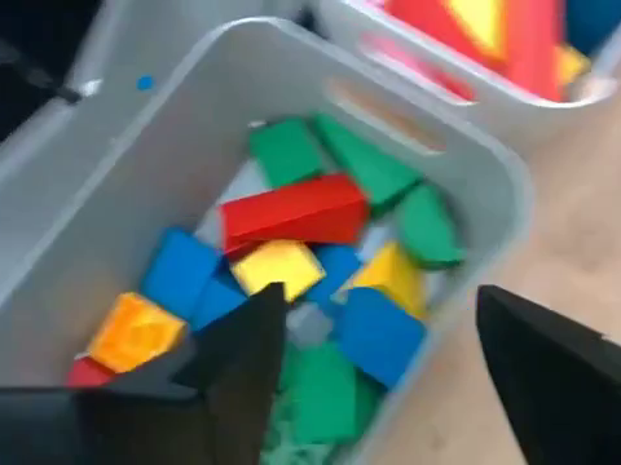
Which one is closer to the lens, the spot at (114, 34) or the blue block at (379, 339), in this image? the blue block at (379, 339)
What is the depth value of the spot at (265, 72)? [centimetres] roughly 18.6 cm
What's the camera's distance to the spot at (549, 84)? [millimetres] roughly 169 mm
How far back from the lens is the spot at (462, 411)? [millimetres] roughly 200 mm
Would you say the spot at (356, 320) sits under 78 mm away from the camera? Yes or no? no
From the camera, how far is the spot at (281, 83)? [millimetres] roughly 192 mm
